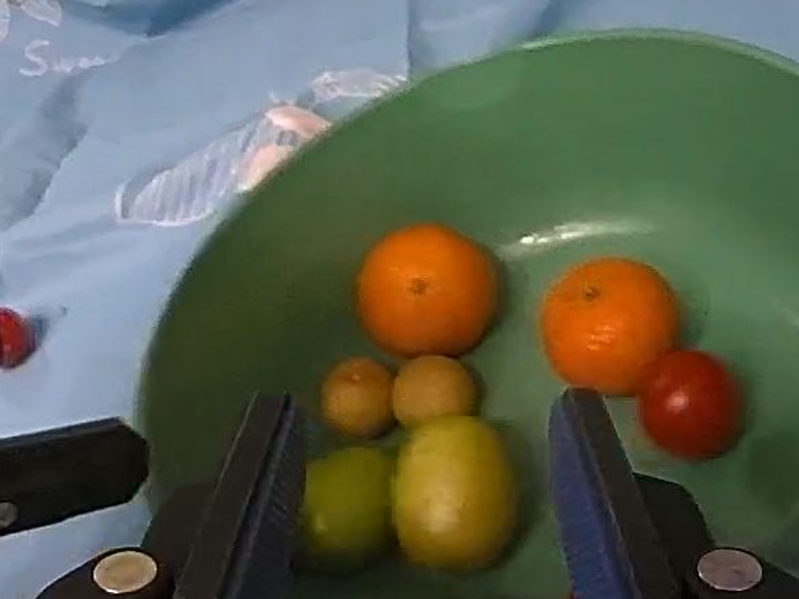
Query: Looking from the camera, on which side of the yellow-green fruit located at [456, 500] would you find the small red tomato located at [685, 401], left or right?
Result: right
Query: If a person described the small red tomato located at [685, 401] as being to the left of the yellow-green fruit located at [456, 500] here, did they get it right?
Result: no
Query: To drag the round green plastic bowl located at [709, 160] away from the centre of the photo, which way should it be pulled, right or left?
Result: right
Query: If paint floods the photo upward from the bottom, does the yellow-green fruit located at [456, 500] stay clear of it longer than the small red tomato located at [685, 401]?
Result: no
